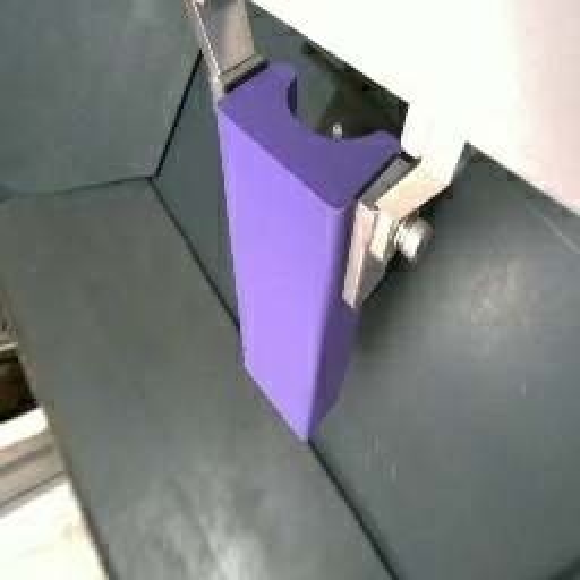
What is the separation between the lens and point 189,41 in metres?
0.40

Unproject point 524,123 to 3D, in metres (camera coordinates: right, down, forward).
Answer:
(0.043, -0.022, 0.063)

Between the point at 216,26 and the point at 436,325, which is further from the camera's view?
the point at 436,325

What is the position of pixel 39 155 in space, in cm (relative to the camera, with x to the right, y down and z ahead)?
(-31.4, -13.0, 45.1)

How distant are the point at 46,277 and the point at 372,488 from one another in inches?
16.38

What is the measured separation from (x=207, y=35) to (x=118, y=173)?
391 millimetres

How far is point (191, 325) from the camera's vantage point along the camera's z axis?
40.6cm

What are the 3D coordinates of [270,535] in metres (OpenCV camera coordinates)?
(-0.012, 0.175, 0.334)

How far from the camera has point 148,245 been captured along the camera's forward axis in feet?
1.45

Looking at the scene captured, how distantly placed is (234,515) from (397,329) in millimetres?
204

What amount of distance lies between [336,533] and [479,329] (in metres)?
0.19

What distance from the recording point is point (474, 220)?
0.27m

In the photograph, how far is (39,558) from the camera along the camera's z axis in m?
0.38

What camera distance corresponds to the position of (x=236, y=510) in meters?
0.34

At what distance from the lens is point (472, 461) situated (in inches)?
11.22

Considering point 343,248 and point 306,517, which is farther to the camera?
point 306,517

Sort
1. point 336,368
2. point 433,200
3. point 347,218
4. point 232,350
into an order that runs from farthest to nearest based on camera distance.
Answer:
point 232,350, point 433,200, point 336,368, point 347,218

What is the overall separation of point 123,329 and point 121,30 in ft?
0.83

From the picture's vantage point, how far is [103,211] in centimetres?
46.0

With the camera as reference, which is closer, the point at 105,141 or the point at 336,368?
the point at 336,368

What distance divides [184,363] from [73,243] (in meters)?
0.20

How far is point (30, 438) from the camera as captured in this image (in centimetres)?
40.6

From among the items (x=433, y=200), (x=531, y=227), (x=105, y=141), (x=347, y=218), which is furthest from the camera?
(x=105, y=141)
